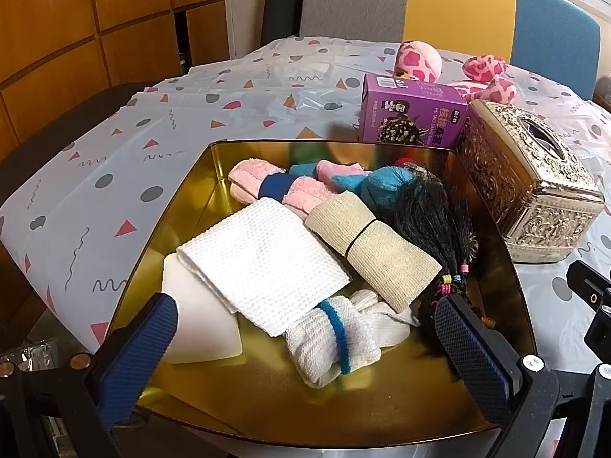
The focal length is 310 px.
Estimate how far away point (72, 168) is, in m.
0.41
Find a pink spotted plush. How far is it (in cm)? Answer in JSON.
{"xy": [419, 60], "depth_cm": 38.2}
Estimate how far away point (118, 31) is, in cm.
78.0
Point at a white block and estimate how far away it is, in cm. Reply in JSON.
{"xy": [203, 321], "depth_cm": 19.8}
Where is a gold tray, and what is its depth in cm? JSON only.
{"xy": [258, 407], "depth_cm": 17.4}
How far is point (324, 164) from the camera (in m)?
0.30
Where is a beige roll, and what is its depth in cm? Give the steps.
Pixel: (374, 241)
Edge pixels: (352, 267), (389, 226)
Span in the image = √((389 − 352)² + (267 − 226)²) = 55 px
Actual span ≈ 4.2 cm
Depth = focal length × actual span ÷ span in the image = 310 × 4.2 ÷ 55 = 23.7 cm
